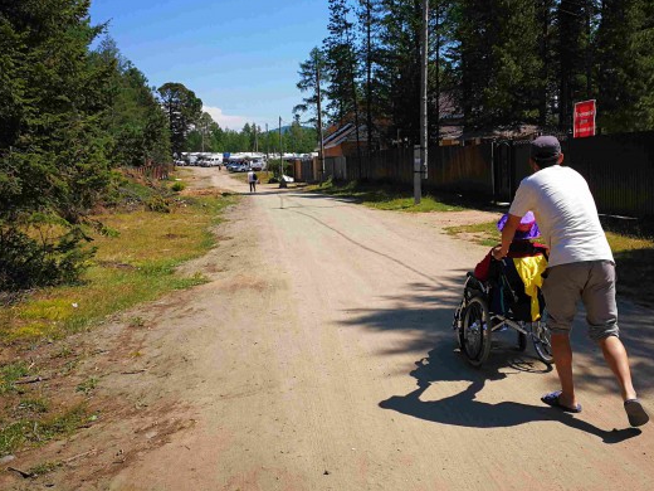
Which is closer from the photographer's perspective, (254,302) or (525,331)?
(525,331)

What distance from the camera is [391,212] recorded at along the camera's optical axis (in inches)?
884

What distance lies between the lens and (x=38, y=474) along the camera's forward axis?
4159 millimetres

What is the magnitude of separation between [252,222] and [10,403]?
15.7m

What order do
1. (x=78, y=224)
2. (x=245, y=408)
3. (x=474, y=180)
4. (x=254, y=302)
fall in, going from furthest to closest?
(x=474, y=180), (x=78, y=224), (x=254, y=302), (x=245, y=408)

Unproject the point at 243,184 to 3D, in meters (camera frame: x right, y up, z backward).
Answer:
(-7.75, 5.73, -59.05)

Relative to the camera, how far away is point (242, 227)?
19.6 meters

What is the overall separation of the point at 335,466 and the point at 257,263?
27.3ft

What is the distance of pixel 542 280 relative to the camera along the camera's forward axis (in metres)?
4.64

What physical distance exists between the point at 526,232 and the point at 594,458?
6.13 feet

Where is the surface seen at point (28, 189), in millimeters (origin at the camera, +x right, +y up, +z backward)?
(-3954, 751, -8606)

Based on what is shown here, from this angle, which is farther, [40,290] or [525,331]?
[40,290]

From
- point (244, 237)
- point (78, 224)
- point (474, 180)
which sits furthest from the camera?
point (474, 180)

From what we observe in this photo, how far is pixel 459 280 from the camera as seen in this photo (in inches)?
362

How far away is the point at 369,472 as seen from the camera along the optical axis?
3.70 m

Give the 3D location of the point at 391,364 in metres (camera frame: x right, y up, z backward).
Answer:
(0.58, -1.05, -5.53)

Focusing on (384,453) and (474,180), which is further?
(474,180)

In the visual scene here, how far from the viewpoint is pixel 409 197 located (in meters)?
27.2

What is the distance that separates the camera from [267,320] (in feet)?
24.7

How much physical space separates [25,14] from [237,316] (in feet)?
16.7

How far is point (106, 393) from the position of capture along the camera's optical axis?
5.59m

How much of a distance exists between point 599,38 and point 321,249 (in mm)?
21074

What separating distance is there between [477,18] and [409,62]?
21.4 ft
